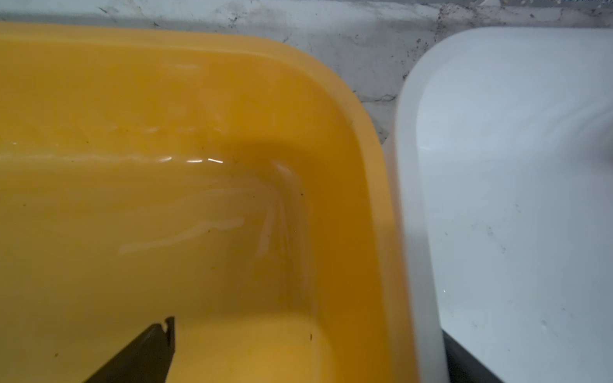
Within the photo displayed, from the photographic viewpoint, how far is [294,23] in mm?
181

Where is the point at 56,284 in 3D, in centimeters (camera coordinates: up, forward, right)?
(-4.4, 12.3, -12.7)

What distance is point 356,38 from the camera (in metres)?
0.185

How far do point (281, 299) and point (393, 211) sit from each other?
0.273ft

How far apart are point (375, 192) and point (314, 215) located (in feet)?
0.207

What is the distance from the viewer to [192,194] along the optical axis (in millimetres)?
143

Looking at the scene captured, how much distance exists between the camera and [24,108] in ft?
0.367

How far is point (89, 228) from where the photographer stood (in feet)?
0.429

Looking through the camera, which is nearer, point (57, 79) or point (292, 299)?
point (57, 79)

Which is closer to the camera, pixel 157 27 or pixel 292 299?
pixel 292 299

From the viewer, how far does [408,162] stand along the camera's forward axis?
9.2 centimetres

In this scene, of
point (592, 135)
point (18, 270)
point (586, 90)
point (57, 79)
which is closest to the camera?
point (57, 79)

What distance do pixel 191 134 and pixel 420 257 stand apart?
120 millimetres

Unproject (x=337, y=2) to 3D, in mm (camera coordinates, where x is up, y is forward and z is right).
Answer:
(128, 189, 22)

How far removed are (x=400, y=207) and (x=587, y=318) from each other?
164 mm

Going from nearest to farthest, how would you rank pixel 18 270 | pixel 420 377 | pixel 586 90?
pixel 420 377
pixel 18 270
pixel 586 90

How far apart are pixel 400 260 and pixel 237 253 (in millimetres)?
90

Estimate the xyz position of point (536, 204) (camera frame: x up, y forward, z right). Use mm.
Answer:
(-7, 171, 141)

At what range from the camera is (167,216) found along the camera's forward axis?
0.139 m

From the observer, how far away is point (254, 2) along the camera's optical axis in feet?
0.593

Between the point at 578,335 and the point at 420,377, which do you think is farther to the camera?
the point at 578,335

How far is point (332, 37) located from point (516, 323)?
19.9cm

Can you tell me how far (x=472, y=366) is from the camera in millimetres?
76
